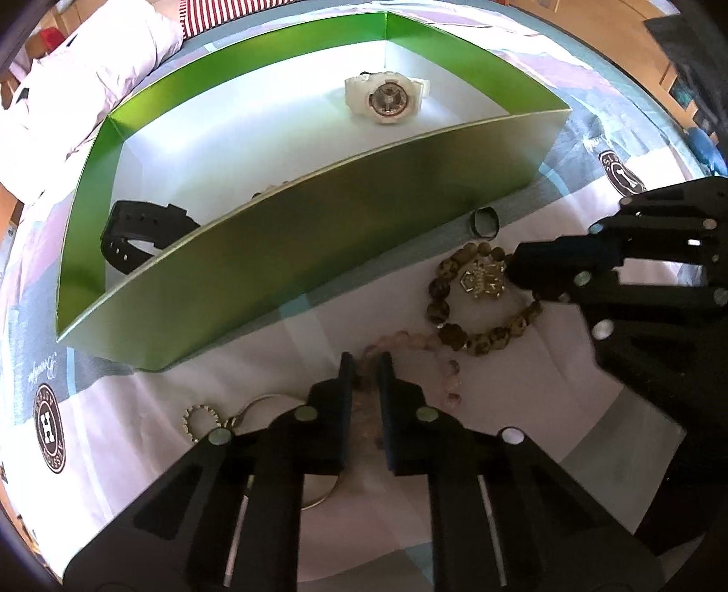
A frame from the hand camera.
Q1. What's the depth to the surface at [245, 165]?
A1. About 17.3 cm.

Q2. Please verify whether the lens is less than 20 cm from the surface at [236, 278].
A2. Yep.

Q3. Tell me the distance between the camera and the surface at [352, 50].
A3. About 19.6 cm.

